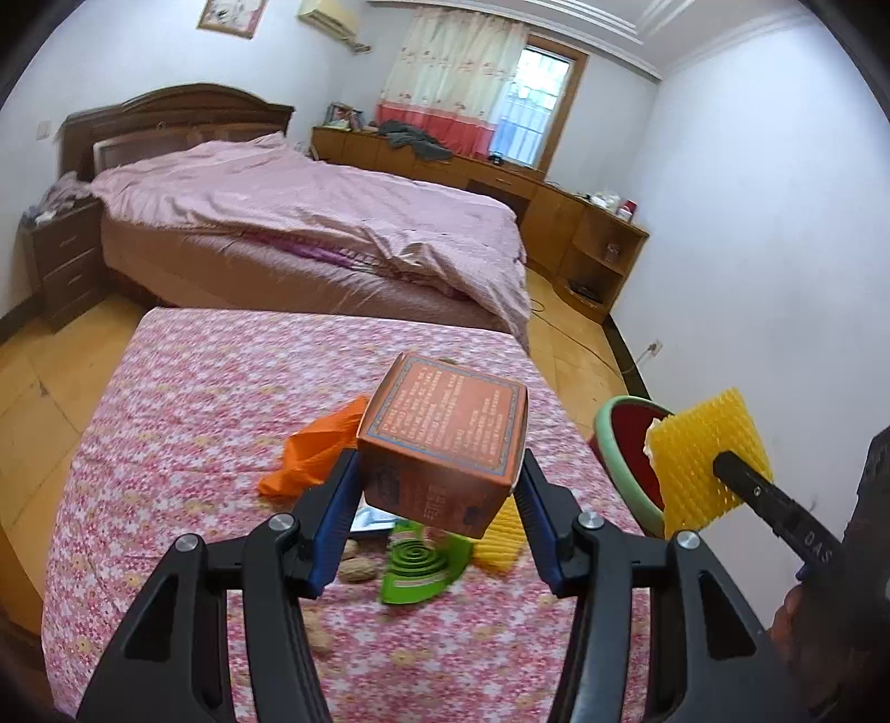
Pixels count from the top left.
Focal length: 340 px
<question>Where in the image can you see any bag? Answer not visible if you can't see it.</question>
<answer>column 315, row 451</answer>
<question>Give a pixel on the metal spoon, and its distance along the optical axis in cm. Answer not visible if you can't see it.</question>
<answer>not visible</answer>
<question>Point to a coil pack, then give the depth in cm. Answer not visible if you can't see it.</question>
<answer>column 423, row 568, 20.7 cm</answer>
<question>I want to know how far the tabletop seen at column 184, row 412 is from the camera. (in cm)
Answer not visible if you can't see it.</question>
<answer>~25.9 cm</answer>
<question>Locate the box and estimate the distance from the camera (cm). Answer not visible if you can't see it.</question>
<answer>column 445, row 445, 9.7 cm</answer>
